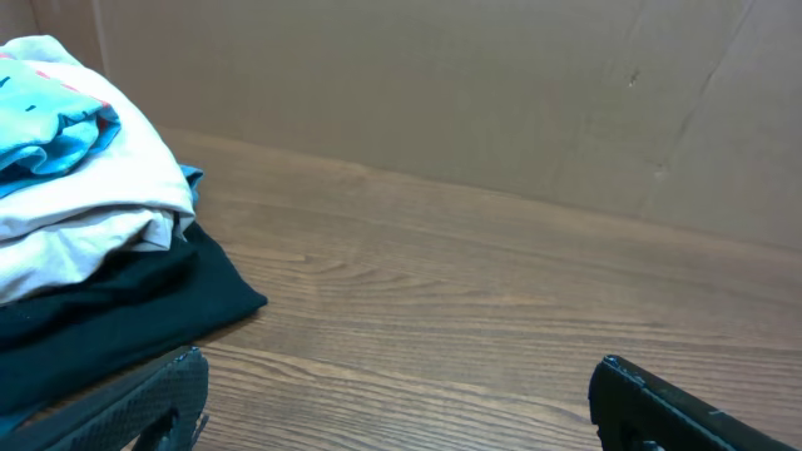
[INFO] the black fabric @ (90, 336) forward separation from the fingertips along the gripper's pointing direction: 12 cm
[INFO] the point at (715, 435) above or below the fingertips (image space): below
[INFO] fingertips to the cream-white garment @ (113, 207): 24 cm
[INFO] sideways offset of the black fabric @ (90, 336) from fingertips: 19 cm to the left
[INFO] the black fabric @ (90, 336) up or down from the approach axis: down
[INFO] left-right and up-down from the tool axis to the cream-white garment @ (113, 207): 18 cm to the left and 3 cm down
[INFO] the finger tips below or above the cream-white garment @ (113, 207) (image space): below
